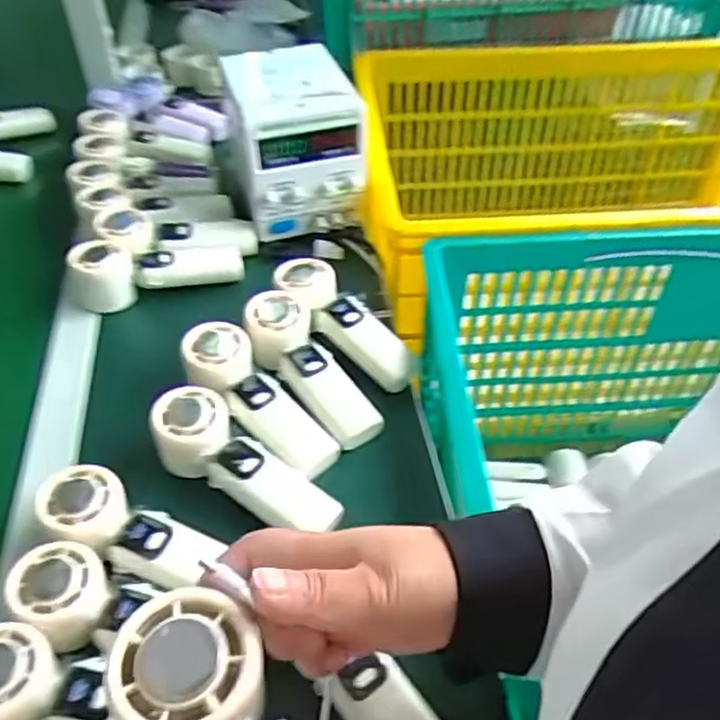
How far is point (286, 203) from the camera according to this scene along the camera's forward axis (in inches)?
29.19

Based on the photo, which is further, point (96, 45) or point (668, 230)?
point (96, 45)

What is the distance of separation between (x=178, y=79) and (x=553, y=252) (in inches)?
27.16

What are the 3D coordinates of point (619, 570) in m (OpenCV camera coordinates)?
(0.083, 0.068, 0.219)

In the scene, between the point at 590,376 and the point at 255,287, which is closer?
the point at 255,287

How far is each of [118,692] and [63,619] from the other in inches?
8.32

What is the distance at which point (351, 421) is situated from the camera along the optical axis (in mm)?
570

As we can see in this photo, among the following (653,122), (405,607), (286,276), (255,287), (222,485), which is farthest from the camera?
(653,122)

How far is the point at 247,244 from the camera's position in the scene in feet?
2.514

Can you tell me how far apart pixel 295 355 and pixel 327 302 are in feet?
0.214

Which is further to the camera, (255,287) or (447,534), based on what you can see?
(255,287)

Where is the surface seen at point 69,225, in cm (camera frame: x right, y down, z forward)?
(-35.4, -16.4, 83.1)

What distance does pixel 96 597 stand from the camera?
0.445 metres

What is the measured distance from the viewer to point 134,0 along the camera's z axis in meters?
1.442

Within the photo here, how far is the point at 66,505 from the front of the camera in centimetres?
47.9

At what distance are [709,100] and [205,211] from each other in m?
0.842

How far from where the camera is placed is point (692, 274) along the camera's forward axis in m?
0.738

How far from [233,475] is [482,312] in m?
0.360

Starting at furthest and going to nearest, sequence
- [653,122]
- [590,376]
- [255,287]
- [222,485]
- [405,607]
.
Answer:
1. [653,122]
2. [590,376]
3. [255,287]
4. [222,485]
5. [405,607]

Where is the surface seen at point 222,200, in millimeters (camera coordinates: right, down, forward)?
(-163, -189, 810)

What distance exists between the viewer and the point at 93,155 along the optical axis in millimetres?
830

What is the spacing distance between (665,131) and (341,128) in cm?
69.4

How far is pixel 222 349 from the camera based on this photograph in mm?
601
